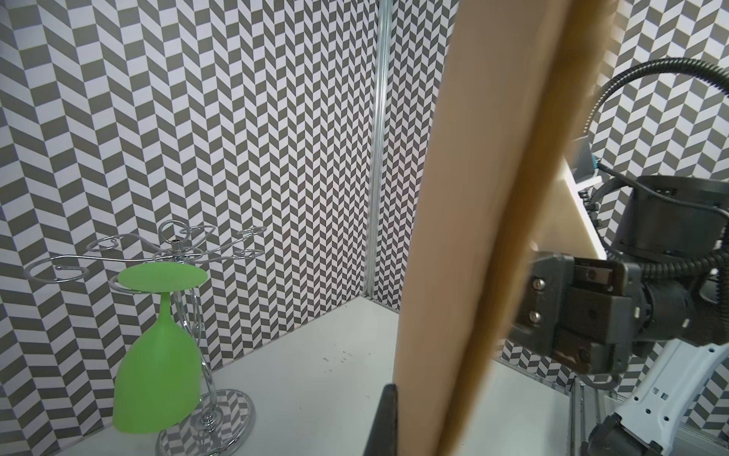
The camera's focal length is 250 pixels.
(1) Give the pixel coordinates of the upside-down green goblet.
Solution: (158, 355)
